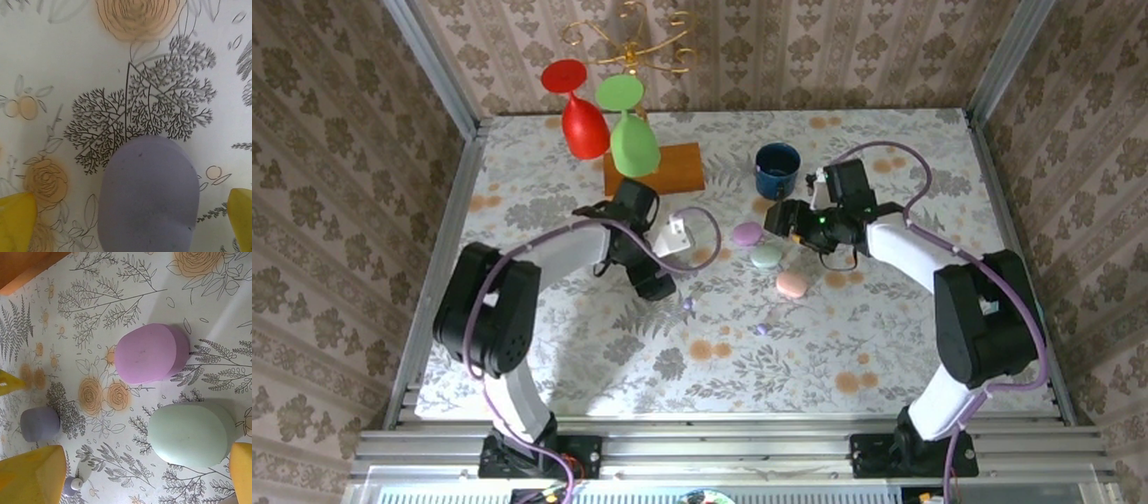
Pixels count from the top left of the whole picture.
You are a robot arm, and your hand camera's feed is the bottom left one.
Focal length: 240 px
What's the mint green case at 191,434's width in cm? 4.3 centimetres
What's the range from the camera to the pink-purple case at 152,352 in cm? 16.5 centimetres
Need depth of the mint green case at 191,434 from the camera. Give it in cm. 15.0 centimetres
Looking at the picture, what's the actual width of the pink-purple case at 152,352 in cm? 4.0 centimetres
